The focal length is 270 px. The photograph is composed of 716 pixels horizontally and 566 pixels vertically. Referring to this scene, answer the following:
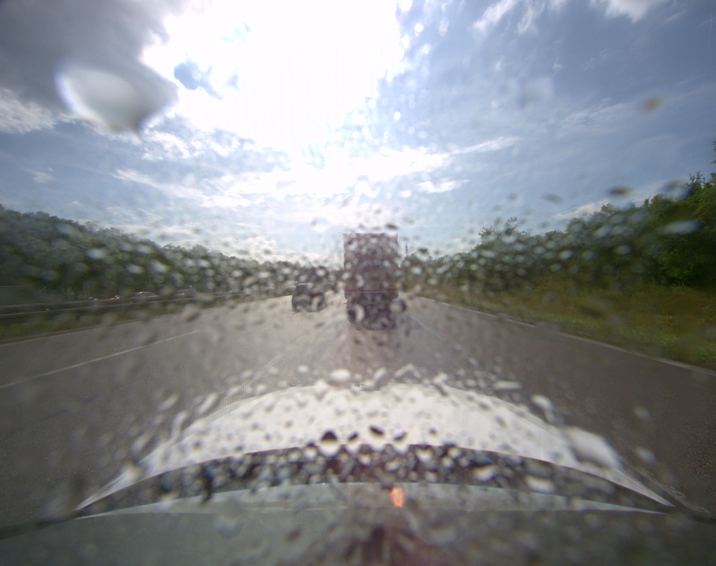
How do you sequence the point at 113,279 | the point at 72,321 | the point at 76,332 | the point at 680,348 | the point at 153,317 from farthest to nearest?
the point at 113,279 → the point at 153,317 → the point at 72,321 → the point at 76,332 → the point at 680,348

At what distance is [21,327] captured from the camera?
8.38 metres

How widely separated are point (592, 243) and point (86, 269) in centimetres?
5505

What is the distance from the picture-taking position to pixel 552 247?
2252cm

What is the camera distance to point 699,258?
1053 centimetres

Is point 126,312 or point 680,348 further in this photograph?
point 126,312

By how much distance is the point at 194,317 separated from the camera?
1242cm

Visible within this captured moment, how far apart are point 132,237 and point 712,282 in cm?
6740

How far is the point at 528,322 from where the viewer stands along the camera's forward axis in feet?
31.4

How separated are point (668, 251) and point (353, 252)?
13743mm

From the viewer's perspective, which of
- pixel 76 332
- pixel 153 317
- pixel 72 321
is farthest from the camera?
pixel 153 317

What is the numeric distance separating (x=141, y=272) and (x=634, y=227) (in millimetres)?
64403

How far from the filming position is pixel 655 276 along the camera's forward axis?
42.1 feet

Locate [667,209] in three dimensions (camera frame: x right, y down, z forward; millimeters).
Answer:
(14892, -3483, 13110)

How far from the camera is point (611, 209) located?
664 inches

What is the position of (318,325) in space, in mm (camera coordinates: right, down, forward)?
(-1604, 1562, 9609)

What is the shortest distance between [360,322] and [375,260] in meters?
3.51

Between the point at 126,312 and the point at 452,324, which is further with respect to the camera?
the point at 126,312

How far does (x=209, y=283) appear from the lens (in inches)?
2667

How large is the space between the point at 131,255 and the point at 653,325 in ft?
205

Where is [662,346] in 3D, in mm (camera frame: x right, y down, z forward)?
(6457, 1393, 5771)

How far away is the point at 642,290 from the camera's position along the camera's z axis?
506 inches

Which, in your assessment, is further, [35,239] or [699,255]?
[35,239]
